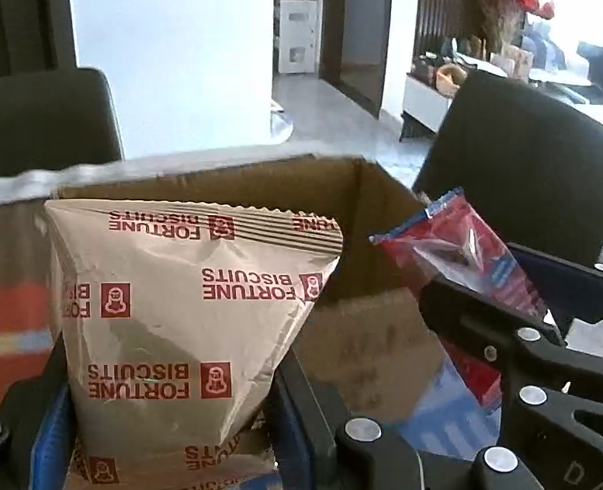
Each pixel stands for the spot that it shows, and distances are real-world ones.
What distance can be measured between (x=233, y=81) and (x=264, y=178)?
1.200 m

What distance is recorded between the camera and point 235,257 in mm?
101

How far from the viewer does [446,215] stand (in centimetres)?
18.4

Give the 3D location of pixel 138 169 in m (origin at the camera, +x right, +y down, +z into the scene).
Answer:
(-0.227, -0.106, 0.635)

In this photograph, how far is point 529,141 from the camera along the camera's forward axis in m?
0.745

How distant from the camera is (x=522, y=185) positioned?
753mm

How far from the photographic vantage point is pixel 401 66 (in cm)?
261.8

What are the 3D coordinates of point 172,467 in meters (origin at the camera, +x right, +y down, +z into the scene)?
(-0.023, 0.045, 0.085)

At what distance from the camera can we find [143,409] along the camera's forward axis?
0.277 feet

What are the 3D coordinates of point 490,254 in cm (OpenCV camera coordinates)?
(7.5, 0.4, 17.6)

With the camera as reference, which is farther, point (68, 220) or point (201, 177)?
point (201, 177)

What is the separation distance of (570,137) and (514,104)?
4.90 inches

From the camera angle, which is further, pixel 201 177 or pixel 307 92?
pixel 307 92

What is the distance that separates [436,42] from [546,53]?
1337 millimetres

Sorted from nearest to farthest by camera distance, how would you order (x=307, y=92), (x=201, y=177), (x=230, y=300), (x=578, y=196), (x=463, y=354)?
(x=230, y=300)
(x=463, y=354)
(x=201, y=177)
(x=578, y=196)
(x=307, y=92)

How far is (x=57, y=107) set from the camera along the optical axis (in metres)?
0.674

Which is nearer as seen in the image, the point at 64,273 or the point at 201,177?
the point at 64,273

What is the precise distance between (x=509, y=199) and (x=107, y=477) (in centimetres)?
80.5

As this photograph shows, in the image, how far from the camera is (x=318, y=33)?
350.9 centimetres

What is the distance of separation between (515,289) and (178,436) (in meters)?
0.137

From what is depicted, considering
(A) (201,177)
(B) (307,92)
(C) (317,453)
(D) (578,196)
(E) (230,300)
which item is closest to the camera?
(C) (317,453)

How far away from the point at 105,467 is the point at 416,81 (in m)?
2.613

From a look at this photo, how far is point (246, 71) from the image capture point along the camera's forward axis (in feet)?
4.691
